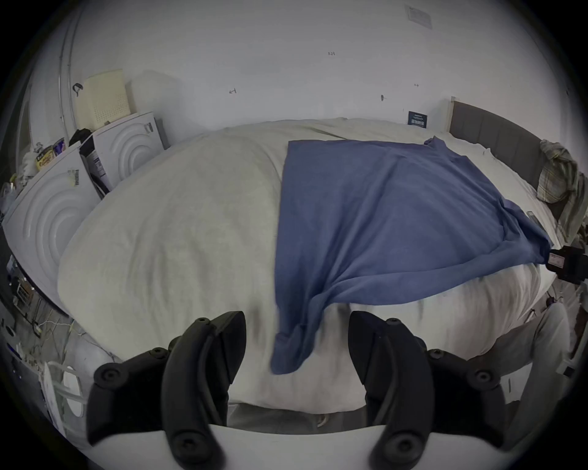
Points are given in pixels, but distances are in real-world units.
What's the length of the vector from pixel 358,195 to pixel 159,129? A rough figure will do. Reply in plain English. Pixel 159,129 lies at a distance from pixel 358,195 of about 157 cm.
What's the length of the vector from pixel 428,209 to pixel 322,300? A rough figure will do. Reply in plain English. Pixel 322,300 lies at a distance from pixel 428,209 of about 23 cm.
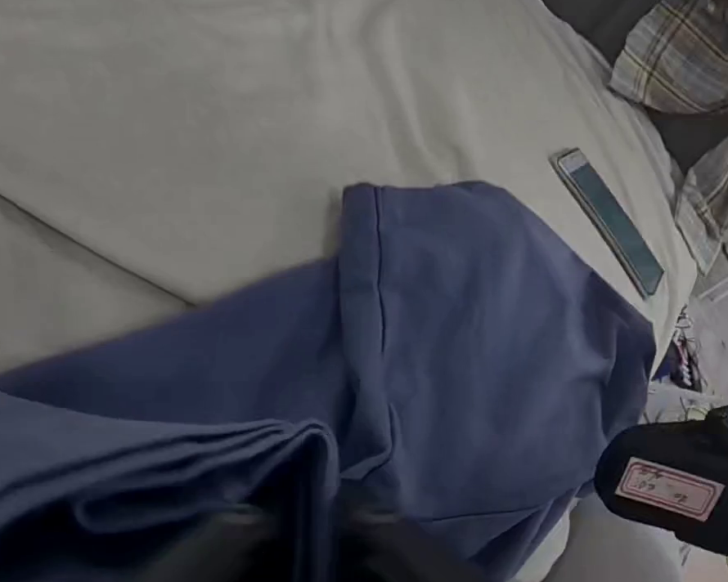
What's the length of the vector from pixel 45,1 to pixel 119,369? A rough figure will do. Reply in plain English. Pixel 119,369 lies at a distance from pixel 45,1 of about 24 cm.
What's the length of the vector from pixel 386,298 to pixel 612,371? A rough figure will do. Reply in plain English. Pixel 612,371 lies at a distance from pixel 386,298 of about 12 cm.
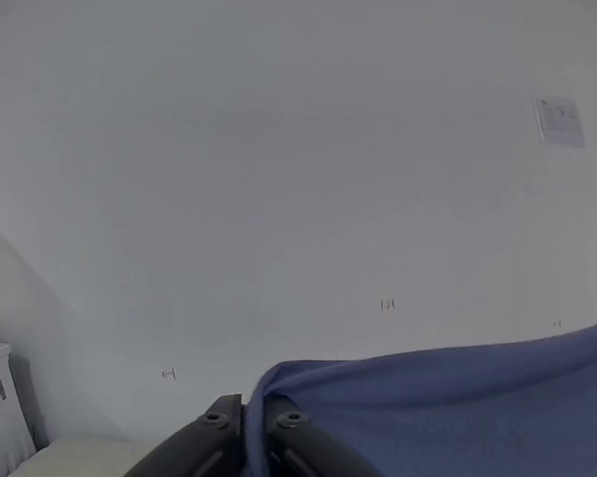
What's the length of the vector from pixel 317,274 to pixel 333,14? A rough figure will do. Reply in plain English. Pixel 333,14 lies at a distance from pixel 317,274 of about 77 cm.
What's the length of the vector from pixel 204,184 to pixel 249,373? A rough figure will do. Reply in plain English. Pixel 249,373 lies at a distance from pixel 204,184 of about 55 cm.
